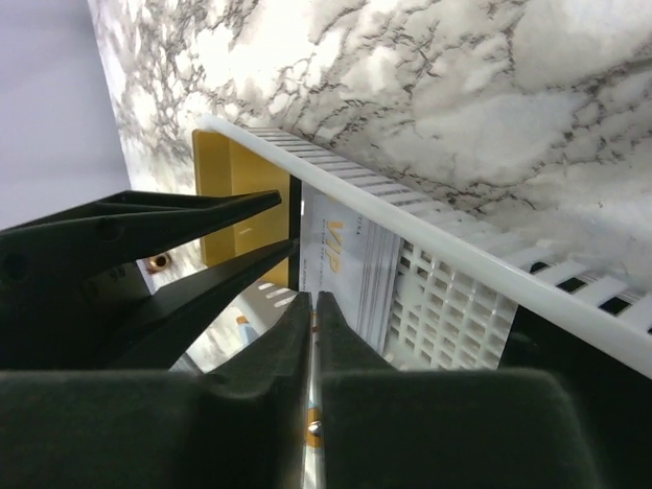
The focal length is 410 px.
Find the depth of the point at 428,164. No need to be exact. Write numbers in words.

one hundred fifty-one millimetres

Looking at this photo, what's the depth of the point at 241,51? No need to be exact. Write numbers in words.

two hundred fifty millimetres

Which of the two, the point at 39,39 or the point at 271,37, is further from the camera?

the point at 39,39

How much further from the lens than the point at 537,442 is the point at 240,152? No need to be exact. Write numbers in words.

one hundred eighty-five millimetres

